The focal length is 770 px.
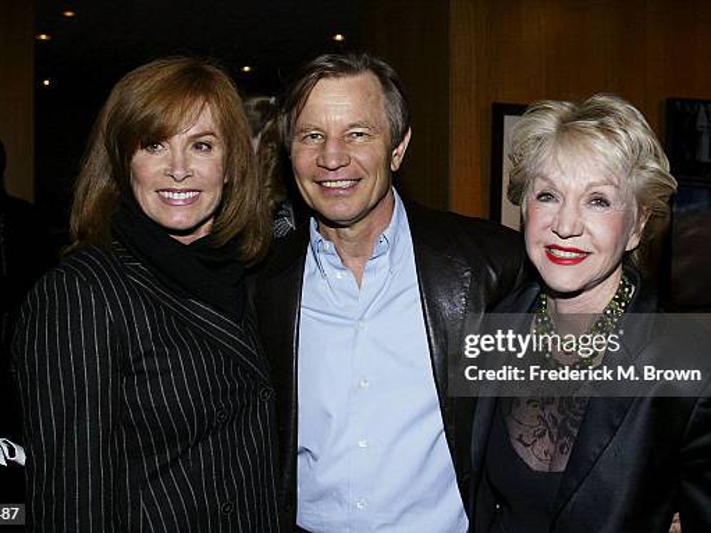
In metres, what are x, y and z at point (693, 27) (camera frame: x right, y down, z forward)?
(1.63, -1.15, 3.67)

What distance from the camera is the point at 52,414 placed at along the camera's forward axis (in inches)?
45.2

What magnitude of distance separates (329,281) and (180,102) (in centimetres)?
50

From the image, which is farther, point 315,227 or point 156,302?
point 315,227

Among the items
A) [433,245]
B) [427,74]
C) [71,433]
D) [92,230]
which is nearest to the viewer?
[71,433]

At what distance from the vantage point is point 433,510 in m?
1.56

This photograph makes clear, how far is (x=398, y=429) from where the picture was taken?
1.55 meters

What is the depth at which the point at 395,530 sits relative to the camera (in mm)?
1539

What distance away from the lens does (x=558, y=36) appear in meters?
3.36

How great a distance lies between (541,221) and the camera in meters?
1.33

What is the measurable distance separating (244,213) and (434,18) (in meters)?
2.03

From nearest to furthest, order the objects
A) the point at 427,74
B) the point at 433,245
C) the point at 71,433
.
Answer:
1. the point at 71,433
2. the point at 433,245
3. the point at 427,74

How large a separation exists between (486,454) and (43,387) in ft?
2.47

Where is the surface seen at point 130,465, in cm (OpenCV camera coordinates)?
(-36, 32, 124)

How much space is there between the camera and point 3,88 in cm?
412

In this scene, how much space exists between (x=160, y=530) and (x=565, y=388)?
2.34 feet

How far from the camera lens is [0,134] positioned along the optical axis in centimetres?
412

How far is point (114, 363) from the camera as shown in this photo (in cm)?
120

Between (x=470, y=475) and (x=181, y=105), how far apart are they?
2.90ft

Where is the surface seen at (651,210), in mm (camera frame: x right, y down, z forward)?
(515, -97, 1323)

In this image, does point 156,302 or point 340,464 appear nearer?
point 156,302

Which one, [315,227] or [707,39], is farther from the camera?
[707,39]

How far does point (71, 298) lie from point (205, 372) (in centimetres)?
25
